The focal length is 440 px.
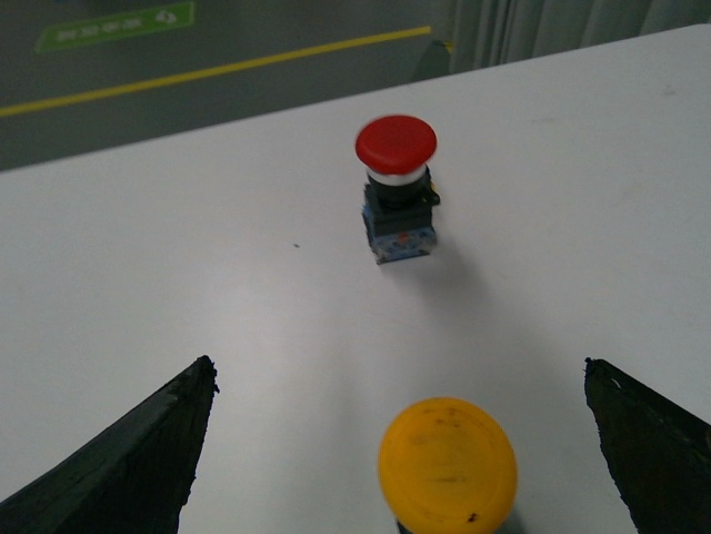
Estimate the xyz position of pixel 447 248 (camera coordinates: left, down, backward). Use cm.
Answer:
(-5.1, -1.3, -25.2)

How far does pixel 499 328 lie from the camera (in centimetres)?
22.0

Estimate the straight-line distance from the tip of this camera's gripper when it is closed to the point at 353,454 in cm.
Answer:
10.8

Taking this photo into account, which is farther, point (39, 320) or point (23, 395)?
point (39, 320)

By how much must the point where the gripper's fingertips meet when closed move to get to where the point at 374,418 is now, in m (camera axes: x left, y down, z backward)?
(0.000, 0.044, -0.099)

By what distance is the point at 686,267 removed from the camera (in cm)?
23.2

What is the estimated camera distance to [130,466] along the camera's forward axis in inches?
2.69

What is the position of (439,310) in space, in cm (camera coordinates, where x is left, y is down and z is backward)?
(-4.3, 2.0, -22.9)

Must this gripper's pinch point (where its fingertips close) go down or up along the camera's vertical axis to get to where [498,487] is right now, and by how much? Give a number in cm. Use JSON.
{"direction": "down", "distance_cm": 3.2}

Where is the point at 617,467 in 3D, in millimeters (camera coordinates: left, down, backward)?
(-53, 40, -90)

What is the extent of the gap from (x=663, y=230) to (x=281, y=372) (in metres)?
0.22

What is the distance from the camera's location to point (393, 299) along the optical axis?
23.5 cm

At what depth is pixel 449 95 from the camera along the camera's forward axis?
13.24 inches

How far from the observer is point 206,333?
0.767 ft

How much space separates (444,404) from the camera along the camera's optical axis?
0.13m

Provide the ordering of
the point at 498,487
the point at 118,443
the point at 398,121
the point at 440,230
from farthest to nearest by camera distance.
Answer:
the point at 440,230 > the point at 398,121 > the point at 498,487 > the point at 118,443

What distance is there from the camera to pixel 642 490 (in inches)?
3.28

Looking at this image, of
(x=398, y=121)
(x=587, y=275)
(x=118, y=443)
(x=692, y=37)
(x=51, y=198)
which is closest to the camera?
(x=118, y=443)

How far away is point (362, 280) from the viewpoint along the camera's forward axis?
0.24 m

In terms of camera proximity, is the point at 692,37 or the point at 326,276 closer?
the point at 326,276

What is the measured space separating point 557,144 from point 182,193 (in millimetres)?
255

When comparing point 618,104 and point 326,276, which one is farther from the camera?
point 618,104

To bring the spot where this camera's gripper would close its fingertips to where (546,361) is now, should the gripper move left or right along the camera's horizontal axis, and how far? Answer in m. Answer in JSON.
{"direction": "right", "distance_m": 0.082}

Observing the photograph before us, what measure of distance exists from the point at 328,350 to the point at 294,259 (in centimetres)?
6.2

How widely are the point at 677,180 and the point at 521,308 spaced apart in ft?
0.47

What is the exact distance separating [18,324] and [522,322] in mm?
277

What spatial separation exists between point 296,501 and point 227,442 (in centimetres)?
4.1
